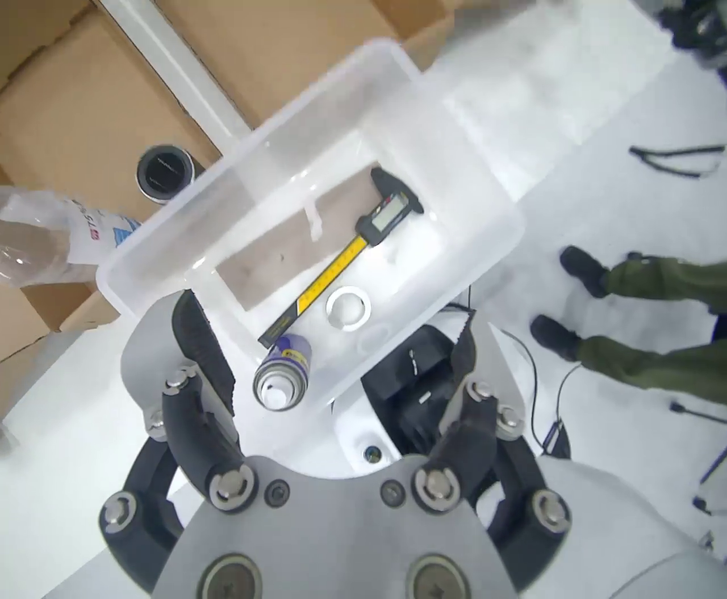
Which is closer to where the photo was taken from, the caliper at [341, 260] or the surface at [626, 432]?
caliper at [341, 260]
